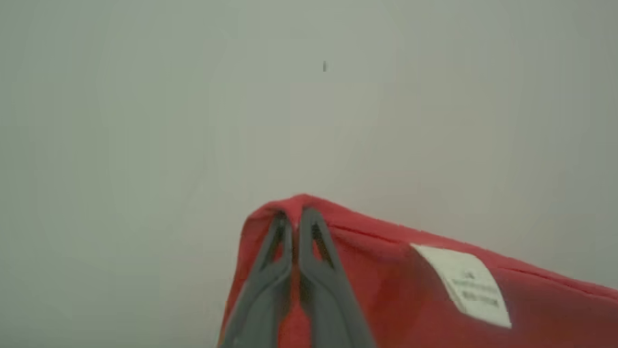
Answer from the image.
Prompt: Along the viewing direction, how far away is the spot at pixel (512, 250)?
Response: 38.1 cm

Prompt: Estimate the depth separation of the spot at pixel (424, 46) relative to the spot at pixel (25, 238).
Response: 6.7 cm

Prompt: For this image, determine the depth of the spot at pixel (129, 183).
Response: 27.2 cm

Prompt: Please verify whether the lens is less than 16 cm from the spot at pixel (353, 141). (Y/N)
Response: N

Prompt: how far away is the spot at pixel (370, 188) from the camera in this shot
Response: 32.7 cm

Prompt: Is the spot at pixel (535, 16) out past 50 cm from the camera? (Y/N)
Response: N

